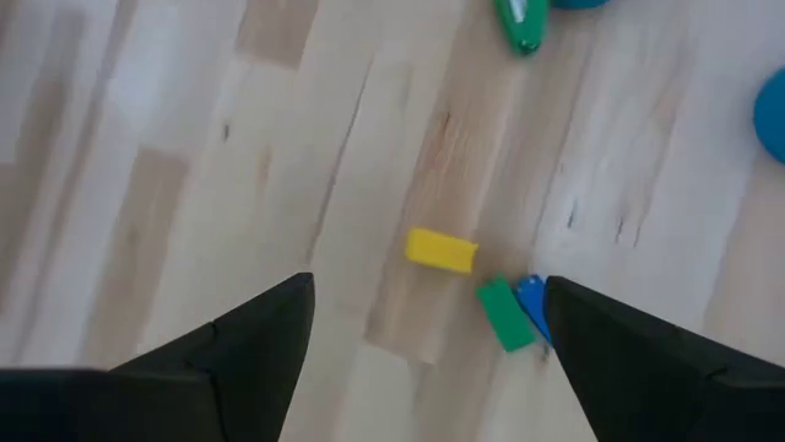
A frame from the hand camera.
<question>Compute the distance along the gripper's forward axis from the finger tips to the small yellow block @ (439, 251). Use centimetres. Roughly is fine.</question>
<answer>10</answer>
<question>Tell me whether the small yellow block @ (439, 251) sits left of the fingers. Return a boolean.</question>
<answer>False</answer>
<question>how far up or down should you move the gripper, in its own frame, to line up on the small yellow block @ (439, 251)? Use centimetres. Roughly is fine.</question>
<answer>down 3</answer>
